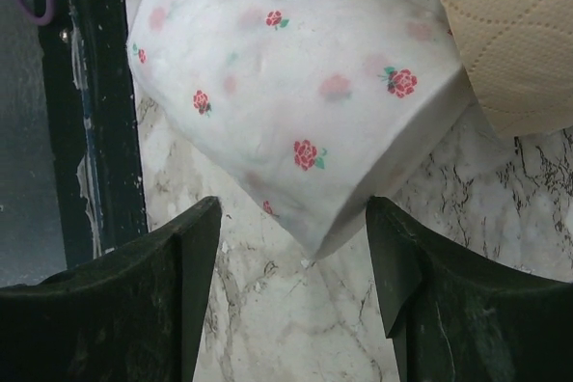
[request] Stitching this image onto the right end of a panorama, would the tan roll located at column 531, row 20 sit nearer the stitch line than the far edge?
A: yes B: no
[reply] B: no
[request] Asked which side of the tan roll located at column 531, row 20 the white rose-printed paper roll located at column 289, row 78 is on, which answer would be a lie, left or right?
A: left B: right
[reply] B: right
